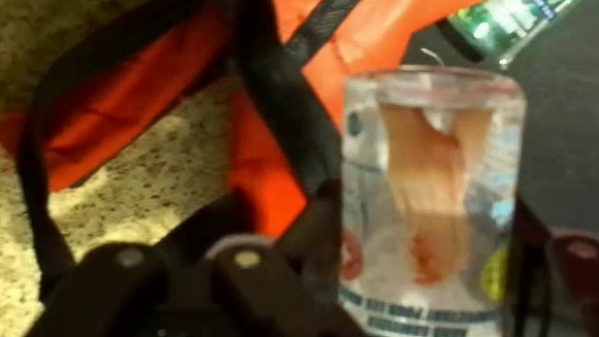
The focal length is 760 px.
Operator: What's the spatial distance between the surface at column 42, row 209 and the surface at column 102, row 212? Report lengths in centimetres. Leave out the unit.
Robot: 5.5
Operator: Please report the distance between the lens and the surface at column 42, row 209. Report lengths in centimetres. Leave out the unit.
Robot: 28.8
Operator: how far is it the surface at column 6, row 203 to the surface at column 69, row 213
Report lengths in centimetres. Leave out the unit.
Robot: 2.7
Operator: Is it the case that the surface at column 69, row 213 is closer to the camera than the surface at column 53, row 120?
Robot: nope
